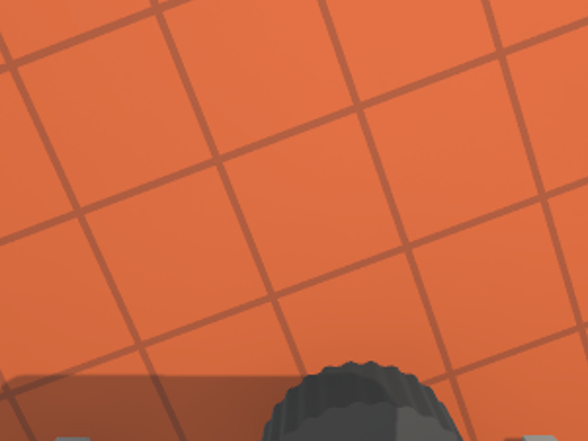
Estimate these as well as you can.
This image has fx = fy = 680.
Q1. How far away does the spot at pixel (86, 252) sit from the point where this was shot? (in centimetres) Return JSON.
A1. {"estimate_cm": 13}

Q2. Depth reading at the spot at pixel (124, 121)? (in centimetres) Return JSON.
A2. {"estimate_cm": 13}

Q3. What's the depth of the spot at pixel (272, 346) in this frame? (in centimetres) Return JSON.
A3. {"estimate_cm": 14}

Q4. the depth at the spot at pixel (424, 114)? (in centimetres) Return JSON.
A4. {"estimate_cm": 13}

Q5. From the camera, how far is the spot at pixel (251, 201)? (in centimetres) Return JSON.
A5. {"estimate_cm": 13}

